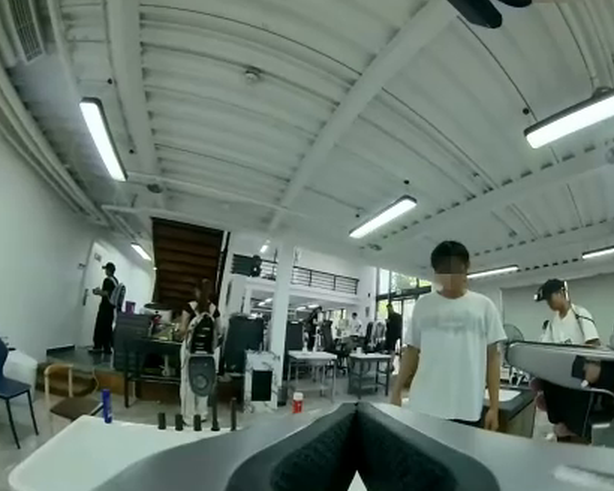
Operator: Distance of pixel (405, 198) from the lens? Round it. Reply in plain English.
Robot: Pixel (405, 198) appears at a camera distance of 7 feet.
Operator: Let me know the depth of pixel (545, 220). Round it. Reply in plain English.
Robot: In this image, the depth of pixel (545, 220) is roughly 7 feet.
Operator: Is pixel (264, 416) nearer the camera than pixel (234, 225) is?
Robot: Yes.
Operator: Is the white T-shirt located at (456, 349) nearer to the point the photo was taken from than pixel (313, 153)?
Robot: Yes.
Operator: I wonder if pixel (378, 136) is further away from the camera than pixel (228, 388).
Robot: No.
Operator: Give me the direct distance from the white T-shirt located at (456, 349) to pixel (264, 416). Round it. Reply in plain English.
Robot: Pixel (264, 416) lies at a distance from the white T-shirt located at (456, 349) of about 9 feet.
